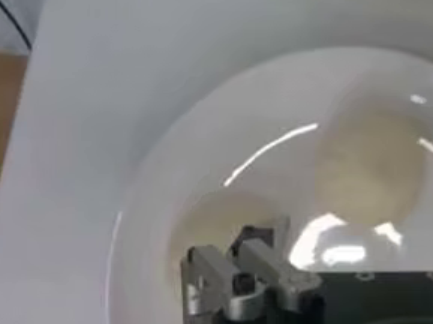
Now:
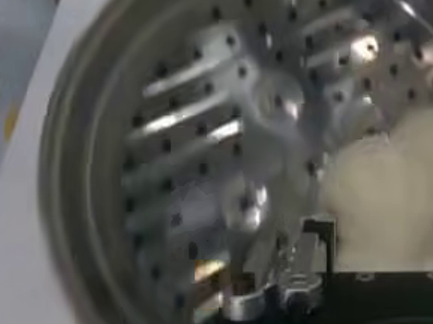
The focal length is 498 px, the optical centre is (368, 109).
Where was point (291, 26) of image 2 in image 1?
out of view
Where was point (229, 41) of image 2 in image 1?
out of view
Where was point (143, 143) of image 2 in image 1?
out of view
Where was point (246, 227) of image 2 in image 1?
out of view
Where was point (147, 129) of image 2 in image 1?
out of view
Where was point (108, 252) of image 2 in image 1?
out of view
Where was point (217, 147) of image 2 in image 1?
out of view
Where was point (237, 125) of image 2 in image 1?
out of view
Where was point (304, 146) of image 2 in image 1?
out of view
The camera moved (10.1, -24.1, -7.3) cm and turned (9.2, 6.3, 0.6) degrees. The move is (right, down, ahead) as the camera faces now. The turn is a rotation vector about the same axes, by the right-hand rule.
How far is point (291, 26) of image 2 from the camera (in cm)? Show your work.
Match in image 1: out of view, so can't triangulate
Depth by eye ≈ 35.6 cm
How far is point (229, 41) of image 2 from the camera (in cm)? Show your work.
Match in image 1: out of view, so can't triangulate
Depth by eye ≈ 34.2 cm
